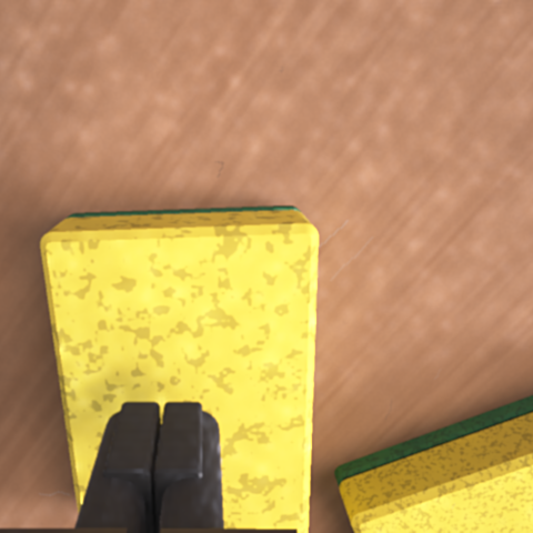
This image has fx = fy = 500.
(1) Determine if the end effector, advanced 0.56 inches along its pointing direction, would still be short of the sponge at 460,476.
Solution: Yep.
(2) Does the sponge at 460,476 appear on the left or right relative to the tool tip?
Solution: To center on the sponge at 460,476, the arm must translate right.
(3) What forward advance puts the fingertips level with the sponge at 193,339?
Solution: Along where the gripper points, the separation between its tips and the sponge at 193,339 is 0.8 inches.
